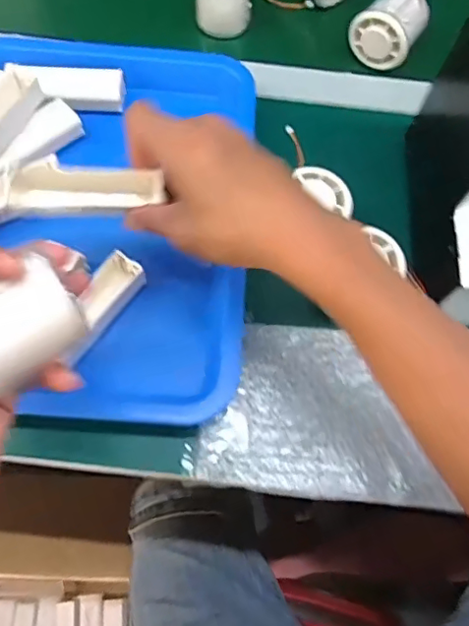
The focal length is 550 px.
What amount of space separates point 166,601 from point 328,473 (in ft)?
0.92

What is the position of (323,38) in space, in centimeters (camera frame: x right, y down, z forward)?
(9.8, -30.1, 59.4)

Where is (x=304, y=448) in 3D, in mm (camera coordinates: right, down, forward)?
(50, 96, 399)

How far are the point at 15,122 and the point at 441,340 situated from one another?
1.201 ft

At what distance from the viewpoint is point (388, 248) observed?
1.314 feet

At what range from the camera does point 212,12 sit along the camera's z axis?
0.54 metres

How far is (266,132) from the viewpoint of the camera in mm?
557

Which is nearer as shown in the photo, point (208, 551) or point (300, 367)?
point (300, 367)

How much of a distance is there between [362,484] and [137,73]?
15.48 inches

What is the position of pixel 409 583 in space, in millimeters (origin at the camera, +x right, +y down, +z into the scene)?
(282, 433, 911)

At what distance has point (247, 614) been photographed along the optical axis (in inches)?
22.26

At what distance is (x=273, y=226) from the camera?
0.29 m

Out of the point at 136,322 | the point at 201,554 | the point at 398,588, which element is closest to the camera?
the point at 136,322

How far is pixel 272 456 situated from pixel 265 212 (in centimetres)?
18.6

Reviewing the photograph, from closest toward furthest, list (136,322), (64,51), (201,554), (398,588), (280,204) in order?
(280,204)
(136,322)
(64,51)
(201,554)
(398,588)

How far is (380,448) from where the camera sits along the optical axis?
0.40m

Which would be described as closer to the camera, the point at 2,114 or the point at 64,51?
the point at 2,114

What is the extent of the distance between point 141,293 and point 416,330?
22.8 centimetres

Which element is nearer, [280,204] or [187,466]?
[280,204]

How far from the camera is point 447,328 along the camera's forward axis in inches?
11.20

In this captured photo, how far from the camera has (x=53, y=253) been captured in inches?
11.64

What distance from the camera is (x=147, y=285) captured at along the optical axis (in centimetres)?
43.8

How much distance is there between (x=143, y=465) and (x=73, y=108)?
1.013ft
